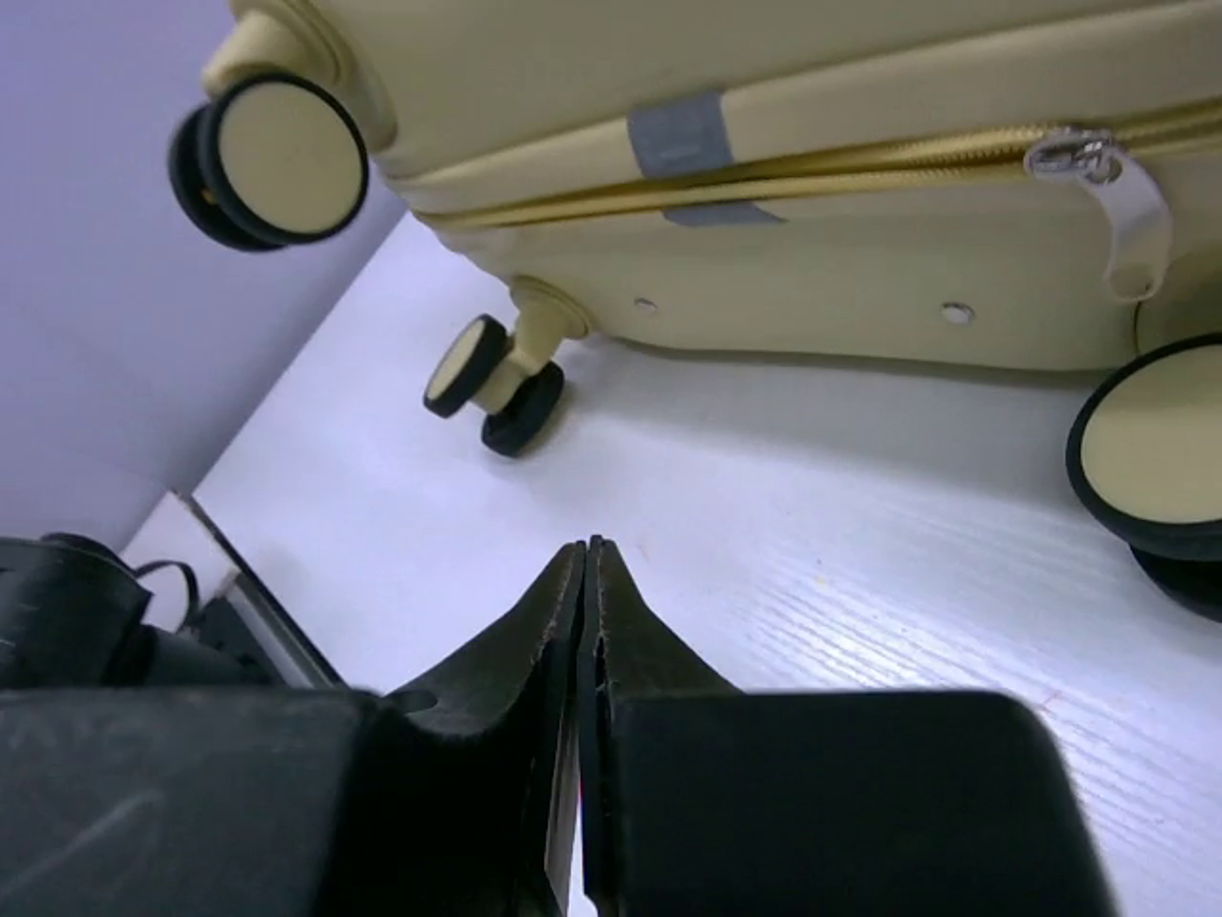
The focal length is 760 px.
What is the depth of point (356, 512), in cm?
43.9
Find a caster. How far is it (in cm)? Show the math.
Pixel: (270, 167)
Endpoints: (195, 224), (346, 114)
Size in pixels = √((346 - 195)² + (224 - 114)²) = 187 px
Actual size ≈ 6.6 cm
Distance = focal length · actual size / size in pixels = 760 · 6.6 / 187 = 26.8 cm
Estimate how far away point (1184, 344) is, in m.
0.188
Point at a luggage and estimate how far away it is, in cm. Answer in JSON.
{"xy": [978, 182], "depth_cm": 17.4}
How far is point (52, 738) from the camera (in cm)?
3.2
